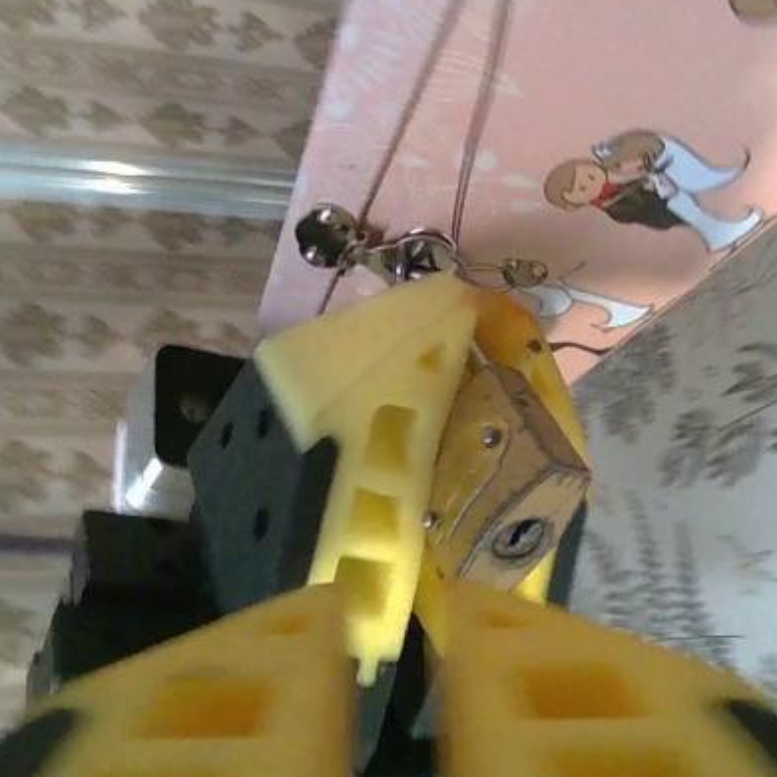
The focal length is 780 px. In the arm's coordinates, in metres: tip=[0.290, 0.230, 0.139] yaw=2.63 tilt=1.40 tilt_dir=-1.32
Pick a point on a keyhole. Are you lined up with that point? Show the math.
Keyhole: pixel (522, 536)
Where the gripper would land if it went straight down: right of the picture
Error right in the picture ≈ -0.012 m
Error up in the picture ≈ 0.012 m
Picture right, in the arm's axes = (cos(yaw), sin(yaw)) = (cos(2.63), sin(2.63)) = (-0.872, 0.490)
Picture up, in the arm's axes = (-sin(yaw), cos(yaw)) = (-0.490, -0.872)
Move = error right × picture right + error up × picture up = -0.012 × (-0.872, 0.490) + 0.012 × (-0.490, -0.872) = (0.005, -0.016) m
Goal = tip + move = (0.290, 0.230) + (0.005, -0.016) = (0.295, 0.214) m
Length of the move = √(0.005² + (-0.016)²) = 0.017 m
Lined up (within 0.02 m)? 0.017 < 0.02, so yes
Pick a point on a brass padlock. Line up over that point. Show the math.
Brass padlock: pixel (511, 471)
Where the gripper would land if it went straight down: right of the picture
Error right in the picture ≈ -0.008 m
Error up in the picture ≈ 0.020 m
Picture right, in the arm's axes = (cos(yaw), sin(yaw)) = (cos(2.63), sin(2.63)) = (-0.872, 0.490)
Picture up, in the arm's axes = (-sin(yaw), cos(yaw)) = (-0.490, -0.872)
Move = error right × picture right + error up × picture up = -0.008 × (-0.872, 0.490) + 0.020 × (-0.490, -0.872) = (-0.003, -0.021) m
Goal = tip + move = (0.290, 0.230) + (-0.003, -0.021) = (0.287, 0.209) m
Length of the move = √((-0.003)² + (-0.021)²) = 0.021 m
Lined up before the move (within 0.02 m)? 0.021 ≥ 0.02, so no
